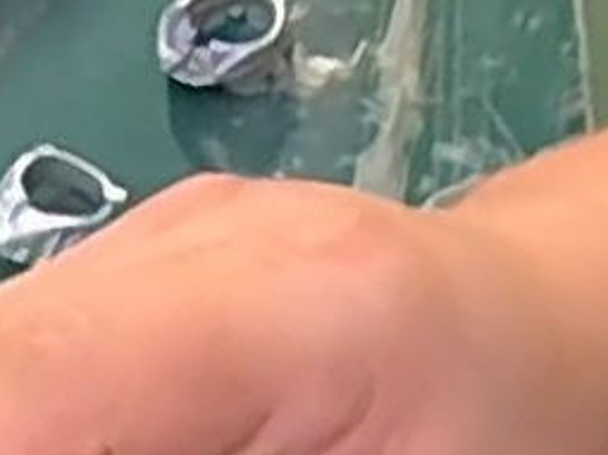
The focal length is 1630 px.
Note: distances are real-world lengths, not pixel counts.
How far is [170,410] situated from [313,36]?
212mm

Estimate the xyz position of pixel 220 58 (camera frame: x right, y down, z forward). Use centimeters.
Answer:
(-1.8, -3.6, 35.1)

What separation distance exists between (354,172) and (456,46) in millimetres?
39

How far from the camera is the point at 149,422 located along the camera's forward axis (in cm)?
16.5

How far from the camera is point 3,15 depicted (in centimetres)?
37.0

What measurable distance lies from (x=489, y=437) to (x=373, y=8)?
18.8 cm

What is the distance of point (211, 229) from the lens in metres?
0.188

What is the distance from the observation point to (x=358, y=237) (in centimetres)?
18.6

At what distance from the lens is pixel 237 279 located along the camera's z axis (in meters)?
0.176

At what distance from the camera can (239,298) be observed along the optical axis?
0.575 feet

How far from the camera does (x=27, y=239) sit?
0.329 m

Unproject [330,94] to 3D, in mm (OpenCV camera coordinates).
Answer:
(6, -29, 360)

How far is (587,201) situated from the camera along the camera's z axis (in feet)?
0.799

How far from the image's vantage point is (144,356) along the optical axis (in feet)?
0.545

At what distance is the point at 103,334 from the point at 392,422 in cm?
4.0

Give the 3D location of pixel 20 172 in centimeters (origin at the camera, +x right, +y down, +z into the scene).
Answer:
(-5.8, -1.1, 33.6)
